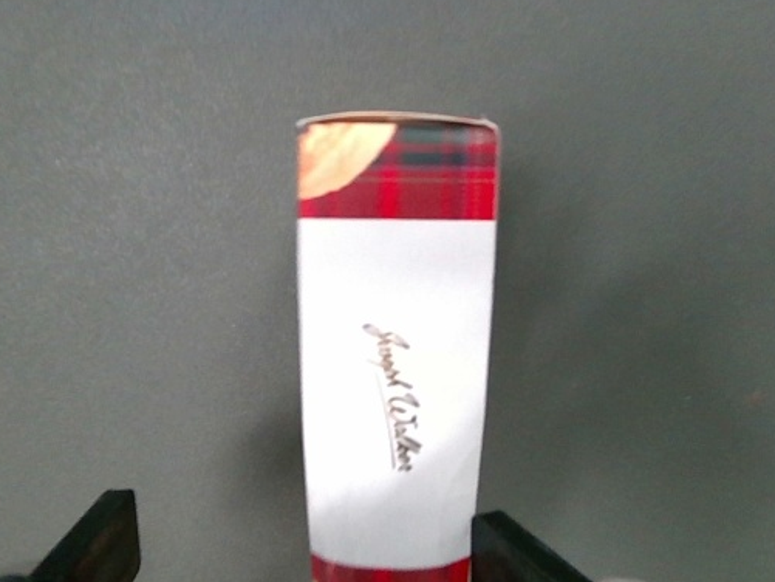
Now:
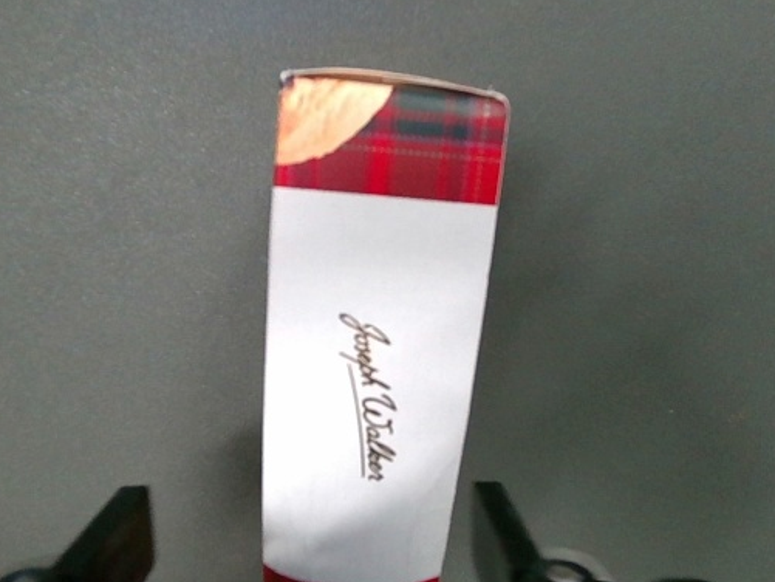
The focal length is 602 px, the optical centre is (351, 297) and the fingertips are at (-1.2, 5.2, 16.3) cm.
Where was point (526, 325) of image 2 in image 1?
[539, 327]
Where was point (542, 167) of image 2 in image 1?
[540, 181]
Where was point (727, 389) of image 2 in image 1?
[740, 372]
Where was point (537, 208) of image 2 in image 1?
[539, 218]
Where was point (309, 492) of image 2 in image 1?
[347, 484]
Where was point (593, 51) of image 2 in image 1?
[579, 70]
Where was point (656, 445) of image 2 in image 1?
[675, 430]
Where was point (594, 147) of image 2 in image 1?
[588, 158]
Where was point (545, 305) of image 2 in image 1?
[555, 307]
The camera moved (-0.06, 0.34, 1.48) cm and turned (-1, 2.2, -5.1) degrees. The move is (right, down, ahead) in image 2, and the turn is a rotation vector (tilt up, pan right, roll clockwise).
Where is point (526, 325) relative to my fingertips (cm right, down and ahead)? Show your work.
Match in image 1: (539, 327)
Lens distortion: small
With the camera's turn undone = (539, 327) rotated by (1, -2.2, 5.1) degrees = (511, 332)
Disparity in x = 511 - 526 = -15 px
Pixels from centre = 511 - 351 = 160 px
Depth = (focal length · move right - pixels from centre · move ahead) / disparity = (602 · (-0.06) - 160 · 1.48) / (-15) = (-36.12 - 236.8) / (-15) = -272.92 / (-15) = 18.2 cm
Right of the camera = (x - centre x) · depth / focal length = (526 - 351) · 18.2 / 602 = 5.3 cm
Down from the camera = (y - centre y) · depth / focal length = (325 - 297) · 18.2 / 602 = 0.8 cm
From the fingertips = (right, down, depth) - fingertips = (5.3, 0.8, 18.2) - (-1.2, 5.2, 16.3) = (6.5, -4.4, 1.9) cm
Is that point where the fingertips would close? no
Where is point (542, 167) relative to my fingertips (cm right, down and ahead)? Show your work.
Match in image 1: (540, 181)
Lens distortion: small
With the camera's turn undone = (540, 181) rotated by (1, -2.2, 5.1) degrees = (525, 188)
Disparity in y = 188 - 167 = 21 px
Pixels from centre = 188 - 297 = -109 px
Depth = (focal length · move down - pixels from centre · move ahead) / disparity = (602 · 0.34 - (-109) · 1.48) / 21 = (204.68 - (-161.32)) / 21 = 366 / 21 = 17.4 cm
Right of the camera = (x - centre x) · depth / focal length = (542 - 351) · 17.4 / 602 = 5.5 cm
Down from the camera = (y - centre y) · depth / focal length = (167 - 297) · 17.4 / 602 = -3.8 cm
From the fingertips = (right, down, depth) - fingertips = (5.5, -3.8, 17.4) - (-1.2, 5.2, 16.3) = (6.7, -9.0, 1.1) cm
Is that point where the fingertips would close? no
